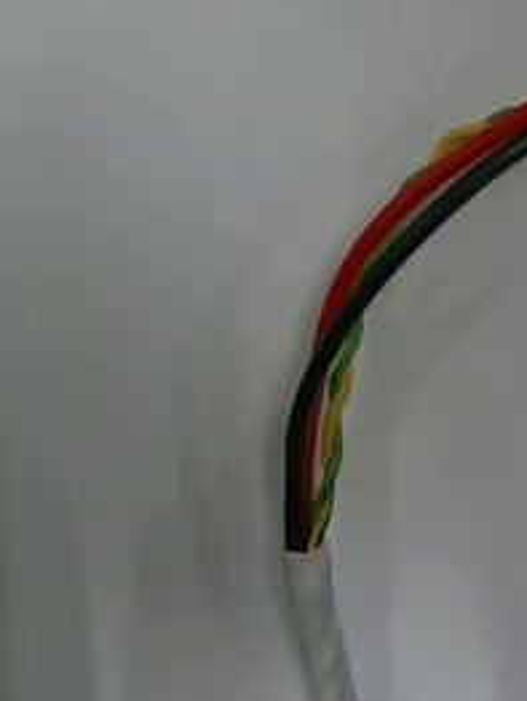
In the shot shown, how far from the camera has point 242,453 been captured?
10.8 centimetres

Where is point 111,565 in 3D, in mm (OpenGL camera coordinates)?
(-16, -22, -112)

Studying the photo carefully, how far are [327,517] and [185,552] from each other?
0.052 feet

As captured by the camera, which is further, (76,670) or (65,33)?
(76,670)

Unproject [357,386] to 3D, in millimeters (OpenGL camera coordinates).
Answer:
(9, -3, -105)

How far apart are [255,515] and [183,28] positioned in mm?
49

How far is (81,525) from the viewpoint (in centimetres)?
11.1

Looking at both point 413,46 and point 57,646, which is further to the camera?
point 57,646

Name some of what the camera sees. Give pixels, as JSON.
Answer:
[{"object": "red-and-yellow cable", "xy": [346, 303]}]

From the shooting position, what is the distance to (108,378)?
106 millimetres

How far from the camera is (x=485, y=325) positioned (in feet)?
0.337

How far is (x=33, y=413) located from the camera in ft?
0.353

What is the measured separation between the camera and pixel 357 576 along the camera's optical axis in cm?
11.2

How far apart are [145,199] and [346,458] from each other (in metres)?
0.033

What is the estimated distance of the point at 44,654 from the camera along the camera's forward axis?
11.6 centimetres

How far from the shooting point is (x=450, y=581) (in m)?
0.112
